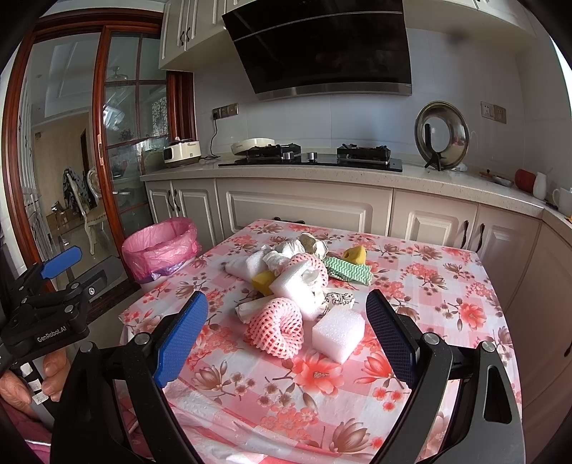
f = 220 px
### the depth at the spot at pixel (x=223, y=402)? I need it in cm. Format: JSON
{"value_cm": 23.1}

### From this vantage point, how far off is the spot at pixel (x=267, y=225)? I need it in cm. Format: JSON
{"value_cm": 79.6}

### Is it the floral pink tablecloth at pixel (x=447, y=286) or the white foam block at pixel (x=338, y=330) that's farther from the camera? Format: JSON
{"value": "floral pink tablecloth"}

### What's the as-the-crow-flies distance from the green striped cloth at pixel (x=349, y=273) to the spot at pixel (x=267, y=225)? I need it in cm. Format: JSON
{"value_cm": 41.2}

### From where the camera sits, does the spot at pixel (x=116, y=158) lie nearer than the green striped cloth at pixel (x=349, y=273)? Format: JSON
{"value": false}

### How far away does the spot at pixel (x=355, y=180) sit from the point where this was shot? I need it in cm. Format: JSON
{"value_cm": 63.1}

